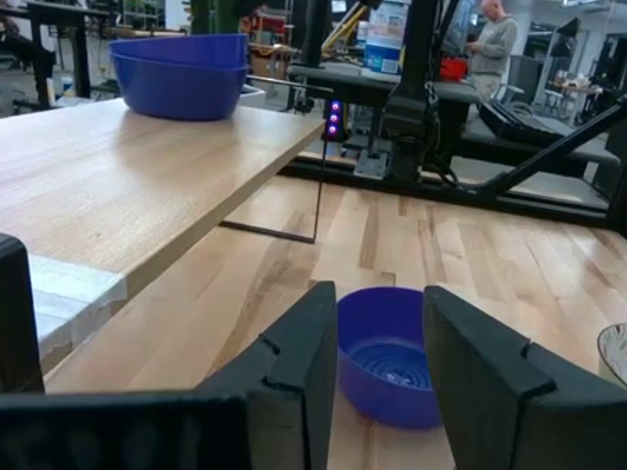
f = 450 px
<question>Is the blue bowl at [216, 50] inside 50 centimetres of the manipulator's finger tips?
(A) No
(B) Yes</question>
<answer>(B) Yes</answer>
